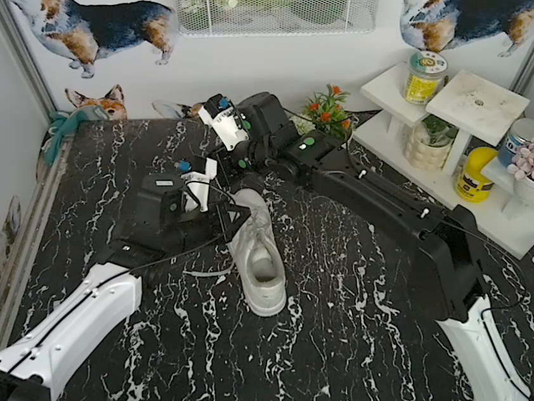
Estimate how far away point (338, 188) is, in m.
0.640
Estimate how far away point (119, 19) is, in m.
1.042
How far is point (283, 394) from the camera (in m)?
0.818
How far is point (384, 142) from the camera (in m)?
1.177
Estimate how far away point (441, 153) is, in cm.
106.9
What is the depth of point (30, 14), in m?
1.035
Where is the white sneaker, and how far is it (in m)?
(257, 245), 0.899 m
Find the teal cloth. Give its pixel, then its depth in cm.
(63, 123), 120.7 cm
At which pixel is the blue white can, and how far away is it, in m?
(521, 132), 0.872 m
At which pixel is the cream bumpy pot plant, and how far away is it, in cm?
(427, 148), 106.9 cm
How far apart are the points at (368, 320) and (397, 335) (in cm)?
5.7
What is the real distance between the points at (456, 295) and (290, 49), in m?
0.708
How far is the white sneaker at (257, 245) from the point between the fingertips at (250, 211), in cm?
10.8
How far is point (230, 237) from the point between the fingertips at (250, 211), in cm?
10.7
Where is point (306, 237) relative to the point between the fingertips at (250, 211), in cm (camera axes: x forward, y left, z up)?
19.7, -11.4, -7.7
